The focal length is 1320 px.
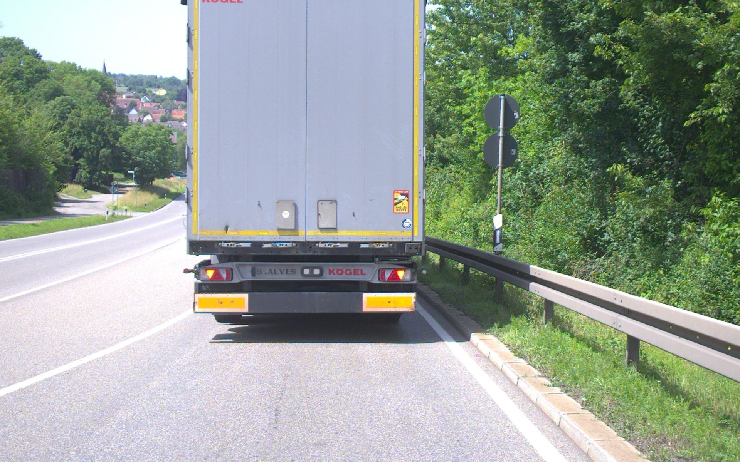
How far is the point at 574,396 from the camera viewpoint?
9.76 metres

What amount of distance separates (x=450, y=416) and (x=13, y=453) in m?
3.18

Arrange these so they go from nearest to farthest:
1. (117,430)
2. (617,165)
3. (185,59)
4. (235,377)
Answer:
(117,430) < (235,377) < (185,59) < (617,165)

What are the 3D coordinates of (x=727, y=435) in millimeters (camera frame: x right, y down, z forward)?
(2103, 1216, 7714)

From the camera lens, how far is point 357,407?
394 inches

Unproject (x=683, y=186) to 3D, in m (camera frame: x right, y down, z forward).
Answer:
(4.92, -0.62, 20.55)

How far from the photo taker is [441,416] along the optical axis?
9567 millimetres

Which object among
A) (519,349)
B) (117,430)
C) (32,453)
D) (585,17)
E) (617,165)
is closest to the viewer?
(32,453)

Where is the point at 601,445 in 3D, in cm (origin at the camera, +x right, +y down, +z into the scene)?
(141, 131, 794)

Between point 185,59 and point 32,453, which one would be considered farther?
point 185,59

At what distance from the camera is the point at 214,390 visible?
10.8 metres

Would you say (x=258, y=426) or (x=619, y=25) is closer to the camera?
(x=258, y=426)

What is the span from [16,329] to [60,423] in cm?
706

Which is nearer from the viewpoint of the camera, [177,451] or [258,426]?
[177,451]

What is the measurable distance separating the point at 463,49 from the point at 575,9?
18160mm

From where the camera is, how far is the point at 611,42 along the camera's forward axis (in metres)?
20.5

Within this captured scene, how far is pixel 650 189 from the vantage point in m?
19.1

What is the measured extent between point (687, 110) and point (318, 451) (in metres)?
12.5

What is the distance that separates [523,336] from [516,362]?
5.50 ft

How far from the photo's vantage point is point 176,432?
892cm

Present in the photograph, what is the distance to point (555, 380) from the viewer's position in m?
10.8

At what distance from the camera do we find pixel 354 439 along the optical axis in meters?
8.54

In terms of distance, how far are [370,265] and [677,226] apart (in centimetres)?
655
